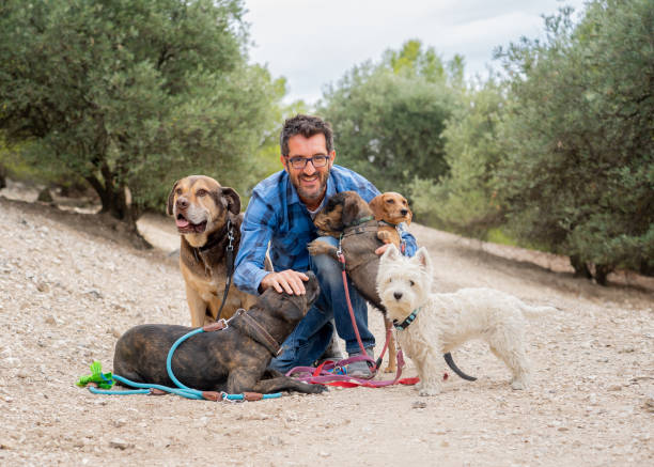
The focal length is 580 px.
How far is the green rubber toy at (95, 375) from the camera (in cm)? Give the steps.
Opposite edges: (76, 383), (114, 383)
True size ≈ 30.4 cm
Size in pixels = 114 − 76 = 38 px
Depth = focal length × true size ÷ size in pixels = 580 × 30.4 ÷ 38 = 464.0 cm
